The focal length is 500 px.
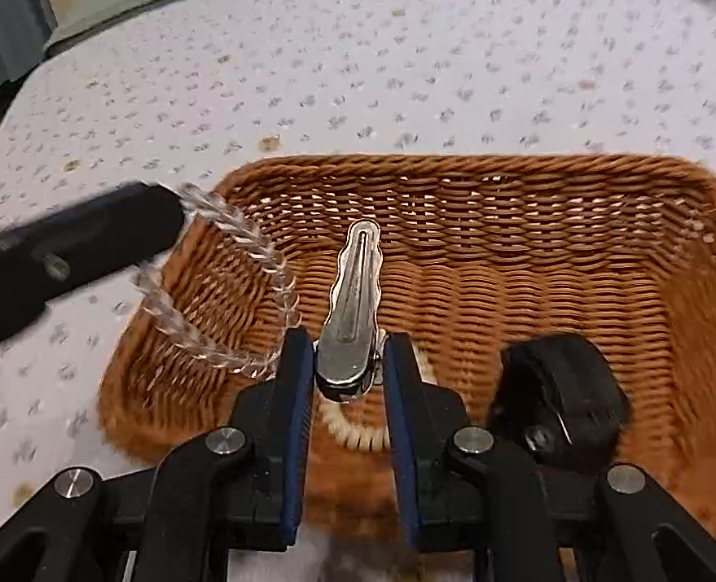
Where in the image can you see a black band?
[561, 404]

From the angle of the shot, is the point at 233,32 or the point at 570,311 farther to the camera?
the point at 233,32

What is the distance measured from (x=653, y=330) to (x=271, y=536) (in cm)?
22.3

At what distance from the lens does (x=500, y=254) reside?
0.272 metres

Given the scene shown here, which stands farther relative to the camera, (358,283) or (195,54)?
(195,54)

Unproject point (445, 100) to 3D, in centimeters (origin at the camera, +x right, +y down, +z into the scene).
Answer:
(7.5, -15.9, 39.7)

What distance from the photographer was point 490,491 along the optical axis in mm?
74

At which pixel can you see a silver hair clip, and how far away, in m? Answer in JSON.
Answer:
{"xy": [353, 307], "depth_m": 0.137}

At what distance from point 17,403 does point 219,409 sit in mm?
153

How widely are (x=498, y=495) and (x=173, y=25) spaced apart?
2.713ft

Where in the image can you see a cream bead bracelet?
[349,429]

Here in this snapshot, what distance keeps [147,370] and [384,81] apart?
0.337 m

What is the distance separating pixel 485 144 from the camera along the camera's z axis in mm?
351

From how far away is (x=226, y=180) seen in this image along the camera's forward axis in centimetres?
29.0

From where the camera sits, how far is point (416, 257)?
0.290 metres

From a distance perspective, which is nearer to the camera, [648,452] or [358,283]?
[358,283]

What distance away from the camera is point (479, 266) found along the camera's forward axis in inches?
10.90

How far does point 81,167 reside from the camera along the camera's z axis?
0.444m

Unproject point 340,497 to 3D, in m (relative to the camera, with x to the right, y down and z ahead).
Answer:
(-0.006, 0.076, 0.172)

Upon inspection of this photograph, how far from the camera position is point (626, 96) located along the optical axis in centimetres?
37.0
